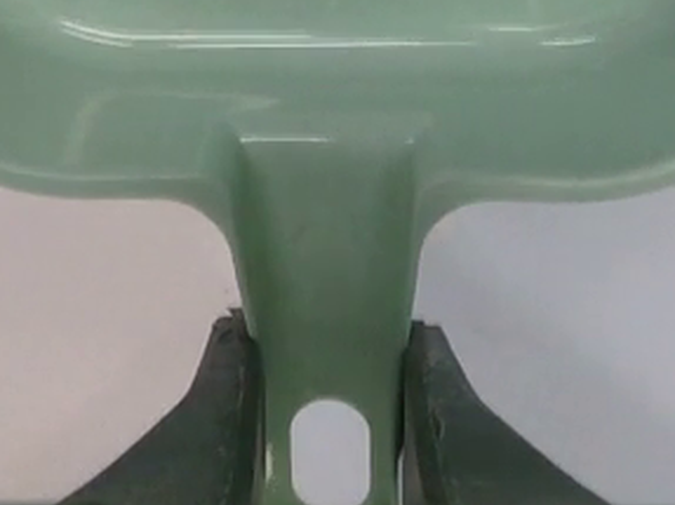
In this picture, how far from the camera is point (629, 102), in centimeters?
It's about 12.4 centimeters away.
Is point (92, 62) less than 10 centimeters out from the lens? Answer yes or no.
no
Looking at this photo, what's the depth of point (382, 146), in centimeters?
Estimated at 11.6 centimeters.
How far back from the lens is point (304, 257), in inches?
4.7 inches from the camera.
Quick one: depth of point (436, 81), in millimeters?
The camera is 133 millimeters from point (436, 81).
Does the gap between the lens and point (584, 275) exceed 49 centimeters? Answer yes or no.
no
